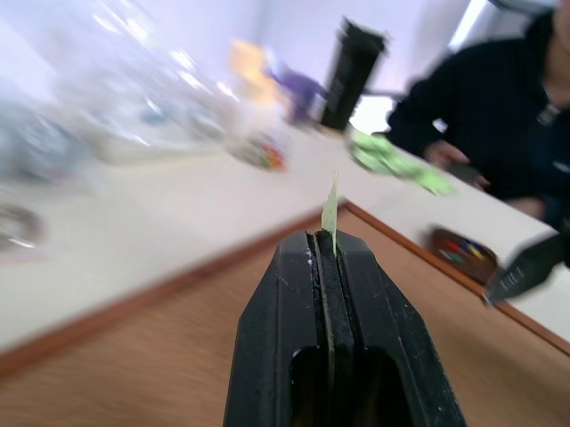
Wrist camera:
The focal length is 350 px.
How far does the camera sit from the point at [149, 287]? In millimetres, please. 247
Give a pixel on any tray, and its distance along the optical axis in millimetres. [463, 252], 422 mm
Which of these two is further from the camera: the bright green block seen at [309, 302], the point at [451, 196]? Not in frame.
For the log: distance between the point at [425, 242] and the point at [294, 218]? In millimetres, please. 172
